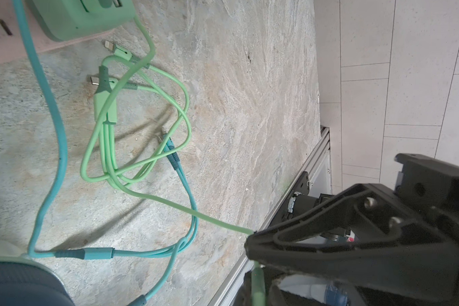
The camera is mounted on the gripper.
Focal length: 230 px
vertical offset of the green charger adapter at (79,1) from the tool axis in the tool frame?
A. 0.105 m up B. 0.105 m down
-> A. 0.105 m up
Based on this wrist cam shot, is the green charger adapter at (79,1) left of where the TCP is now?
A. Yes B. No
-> A. Yes
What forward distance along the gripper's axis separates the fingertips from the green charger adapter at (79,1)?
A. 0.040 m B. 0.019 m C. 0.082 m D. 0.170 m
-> C. 0.082 m
